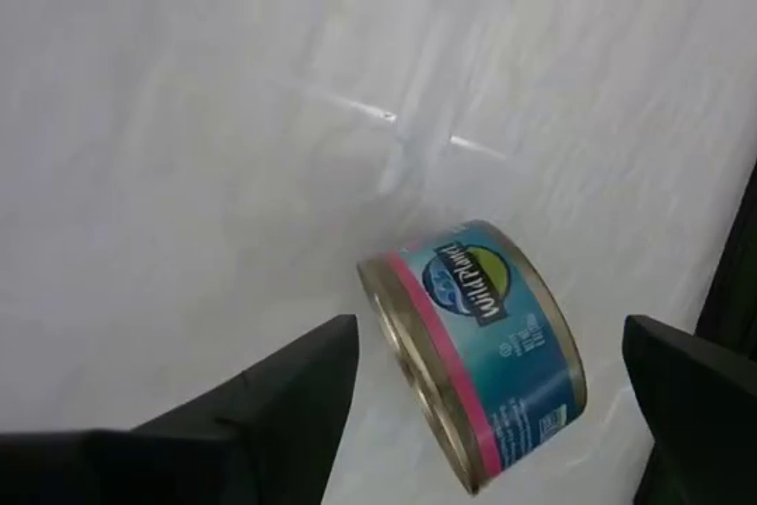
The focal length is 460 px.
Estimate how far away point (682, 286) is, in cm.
23.2
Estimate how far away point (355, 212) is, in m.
0.19
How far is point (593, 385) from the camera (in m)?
0.23
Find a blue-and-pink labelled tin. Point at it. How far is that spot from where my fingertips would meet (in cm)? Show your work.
Where the fingertips would meet: pixel (490, 332), depth: about 10.9 cm
Blue-and-pink labelled tin: pixel (480, 352), depth: about 12.1 cm
Forward = object depth - fingertip depth = 12.1 - 10.9 = 1.2 cm
Right of the fingertips: about -0.1 cm
Down from the fingertips: about 0.8 cm
Total distance = sqrt(forward^2 + right^2 + down^2) = sqrt(1.2^2 + (-0.1)^2 + 0.8^2) = 1.4 cm
